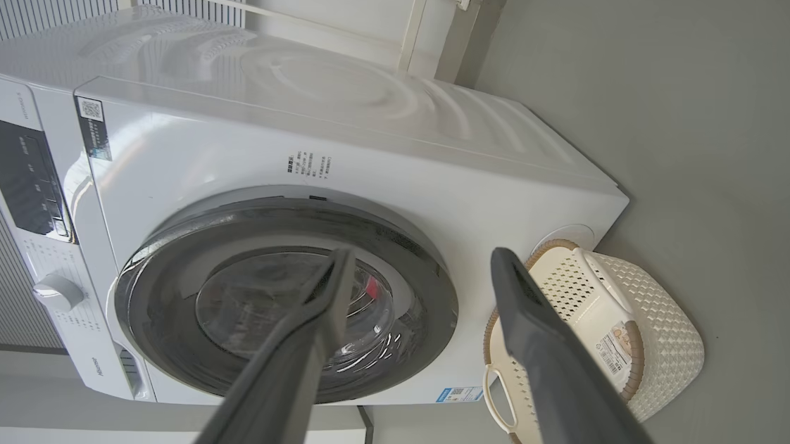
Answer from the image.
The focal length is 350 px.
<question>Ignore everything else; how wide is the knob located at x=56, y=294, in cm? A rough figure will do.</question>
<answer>About 6 cm</answer>
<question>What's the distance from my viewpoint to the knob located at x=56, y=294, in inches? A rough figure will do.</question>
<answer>About 18 in</answer>
